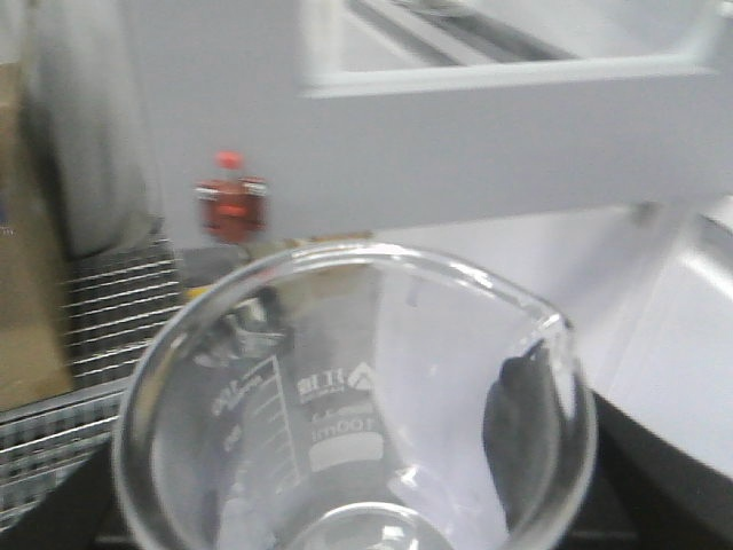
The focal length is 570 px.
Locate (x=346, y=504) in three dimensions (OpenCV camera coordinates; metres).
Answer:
(-0.004, 0.048, 0.111)

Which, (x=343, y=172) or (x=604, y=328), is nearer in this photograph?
(x=343, y=172)

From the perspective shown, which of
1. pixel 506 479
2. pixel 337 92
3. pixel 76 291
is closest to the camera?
pixel 506 479

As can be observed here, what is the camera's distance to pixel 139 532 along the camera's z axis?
2.77 inches

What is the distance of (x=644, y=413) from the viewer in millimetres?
485

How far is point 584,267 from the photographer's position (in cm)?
53.8

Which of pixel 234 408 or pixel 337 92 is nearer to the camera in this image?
pixel 234 408

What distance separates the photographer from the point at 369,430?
11.4cm

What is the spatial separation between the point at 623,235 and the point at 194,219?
36.3 cm

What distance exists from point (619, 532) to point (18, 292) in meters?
1.084

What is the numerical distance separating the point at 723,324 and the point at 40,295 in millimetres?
1047

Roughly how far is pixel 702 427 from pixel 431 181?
0.299 metres

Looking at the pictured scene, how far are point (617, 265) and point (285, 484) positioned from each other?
1.504 feet

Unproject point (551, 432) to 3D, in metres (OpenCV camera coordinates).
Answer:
(0.028, 0.027, 0.087)

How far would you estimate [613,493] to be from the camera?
8.0 cm

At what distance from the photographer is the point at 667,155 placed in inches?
14.22

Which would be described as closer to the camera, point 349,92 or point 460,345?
point 460,345

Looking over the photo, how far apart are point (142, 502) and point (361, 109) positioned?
0.799 ft

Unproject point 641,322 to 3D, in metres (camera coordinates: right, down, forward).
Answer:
(0.231, 0.055, 0.477)

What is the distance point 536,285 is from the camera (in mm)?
612

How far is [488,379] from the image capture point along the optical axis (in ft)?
0.342

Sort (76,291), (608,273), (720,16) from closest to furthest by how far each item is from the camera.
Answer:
(720,16)
(608,273)
(76,291)

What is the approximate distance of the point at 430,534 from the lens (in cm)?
10.9
